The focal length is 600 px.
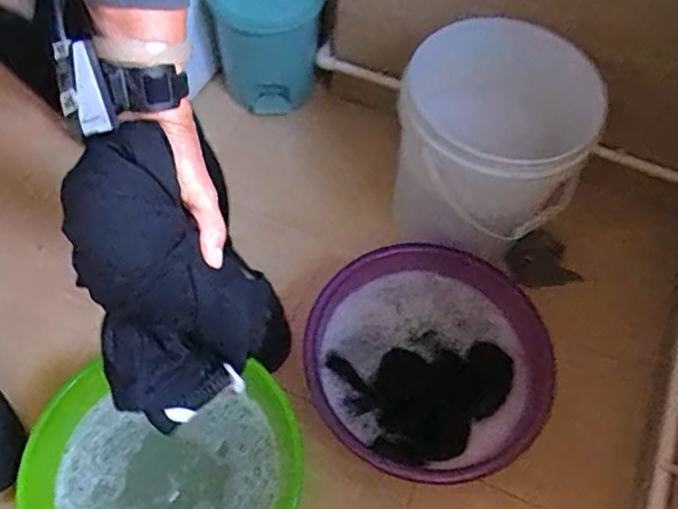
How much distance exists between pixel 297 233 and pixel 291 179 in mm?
119

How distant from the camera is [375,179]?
1.171m

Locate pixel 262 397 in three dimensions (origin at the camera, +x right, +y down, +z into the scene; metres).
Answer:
(-0.111, 0.208, 0.876)

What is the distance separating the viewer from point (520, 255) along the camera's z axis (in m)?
1.059

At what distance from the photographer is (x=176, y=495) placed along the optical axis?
33.80 inches

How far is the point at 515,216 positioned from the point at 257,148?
0.558 meters

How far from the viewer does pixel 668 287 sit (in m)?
1.055

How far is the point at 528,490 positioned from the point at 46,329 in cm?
84.3

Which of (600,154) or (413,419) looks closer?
(413,419)

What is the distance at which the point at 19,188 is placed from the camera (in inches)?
42.76

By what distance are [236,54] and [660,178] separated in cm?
81.5

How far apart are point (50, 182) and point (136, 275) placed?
74.2 centimetres

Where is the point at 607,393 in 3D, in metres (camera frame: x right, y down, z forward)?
(0.458, 0.236, 1.028)

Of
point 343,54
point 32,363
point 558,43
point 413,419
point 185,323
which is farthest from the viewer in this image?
point 343,54

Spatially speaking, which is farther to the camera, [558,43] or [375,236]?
[375,236]

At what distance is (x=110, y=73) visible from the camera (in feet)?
1.465

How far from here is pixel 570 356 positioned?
1071 mm

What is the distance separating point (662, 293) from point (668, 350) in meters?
0.098

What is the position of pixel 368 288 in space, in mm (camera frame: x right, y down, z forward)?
(50, 56, 1006)

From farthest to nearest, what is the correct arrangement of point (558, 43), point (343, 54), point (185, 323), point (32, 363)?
point (343, 54) → point (32, 363) → point (558, 43) → point (185, 323)

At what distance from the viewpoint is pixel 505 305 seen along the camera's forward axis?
986 mm

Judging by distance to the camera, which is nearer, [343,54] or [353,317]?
[353,317]

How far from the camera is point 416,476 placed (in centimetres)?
81.9
